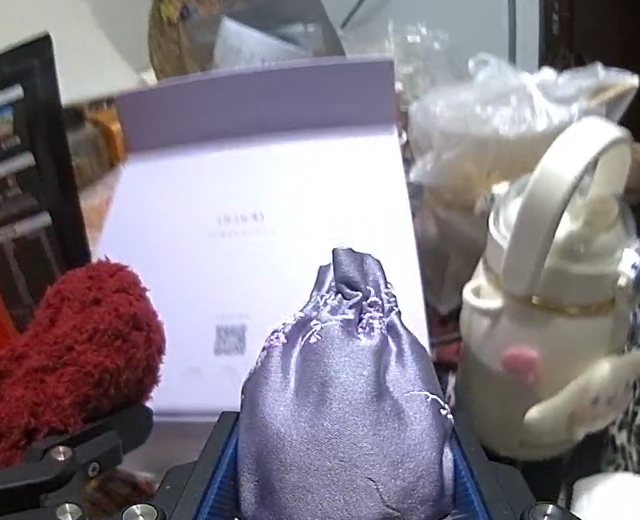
Distance of the point at x=484, y=66 from the lens? Give it in m. Digits only. Answer: 0.355
is the camera less than 0.1 m away from the point at x=177, y=358
True or false? Answer: false
From this vantage point, how far off is the point at x=19, y=115? Give it in m. Digits only. Answer: 0.299
How much farther from the camera is the point at x=593, y=144 than the point at x=303, y=482? Give it in m. Digits only. Answer: 0.079
Can you tell how far the point at x=22, y=376 is from the camera? Give it in m. Digits only. Answer: 0.135
How much distance separates the camera from the point at x=508, y=219? Give it in m. Digits only. Answer: 0.221
Between the point at x=19, y=115 and the point at x=22, y=376, what's the distance? Give it in m. Digits only. Answer: 0.256
Give the 3D distance separating the point at x=484, y=66 and the point at x=177, y=358. Give it in m. Digits only. Answer: 0.320
